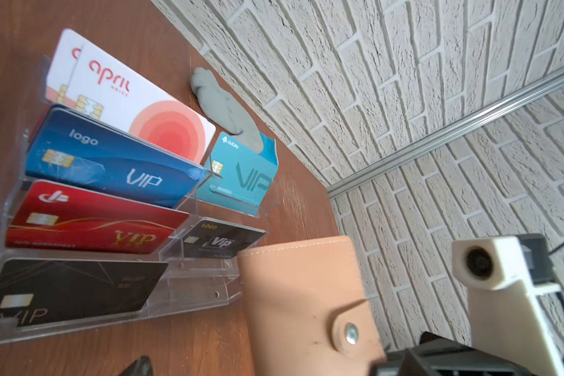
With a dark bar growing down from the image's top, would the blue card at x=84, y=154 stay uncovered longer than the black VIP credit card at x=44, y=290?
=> No
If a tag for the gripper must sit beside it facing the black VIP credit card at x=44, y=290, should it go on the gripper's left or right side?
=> Left
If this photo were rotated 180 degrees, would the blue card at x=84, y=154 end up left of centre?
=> No
